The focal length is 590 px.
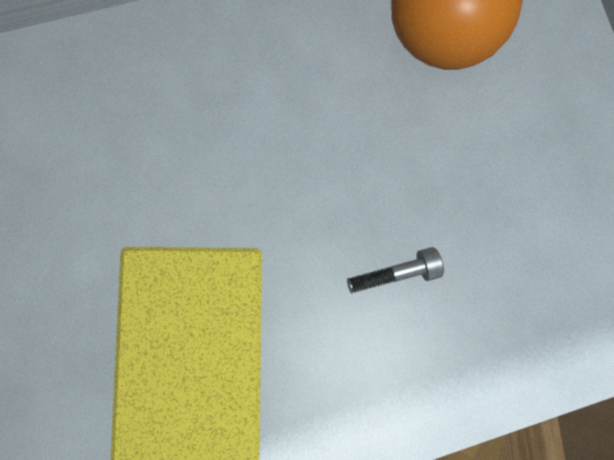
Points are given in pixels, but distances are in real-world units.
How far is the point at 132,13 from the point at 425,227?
0.593 ft

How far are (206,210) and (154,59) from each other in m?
0.080

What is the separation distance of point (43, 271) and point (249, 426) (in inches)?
4.81

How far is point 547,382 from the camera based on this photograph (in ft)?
0.943

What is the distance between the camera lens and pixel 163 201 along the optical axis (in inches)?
11.23

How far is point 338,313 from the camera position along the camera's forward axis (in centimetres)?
28.4

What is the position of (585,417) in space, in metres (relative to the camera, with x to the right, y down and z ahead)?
(0.582, 0.391, 1.240)

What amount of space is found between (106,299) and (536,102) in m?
0.237

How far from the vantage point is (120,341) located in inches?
9.36

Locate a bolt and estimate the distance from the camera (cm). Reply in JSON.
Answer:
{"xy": [401, 271], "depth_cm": 27.8}

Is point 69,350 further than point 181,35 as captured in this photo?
No

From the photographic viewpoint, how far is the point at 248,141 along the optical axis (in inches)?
11.53

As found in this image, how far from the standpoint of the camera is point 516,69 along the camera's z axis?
0.310 meters

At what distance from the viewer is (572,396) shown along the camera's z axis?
28.7 centimetres

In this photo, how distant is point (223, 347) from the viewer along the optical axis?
0.241 m

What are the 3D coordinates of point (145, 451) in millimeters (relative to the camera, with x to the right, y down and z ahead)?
(-63, 87, 232)

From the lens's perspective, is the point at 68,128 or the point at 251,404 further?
the point at 68,128

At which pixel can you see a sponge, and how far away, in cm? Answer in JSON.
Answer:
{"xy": [188, 355], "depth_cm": 23.9}
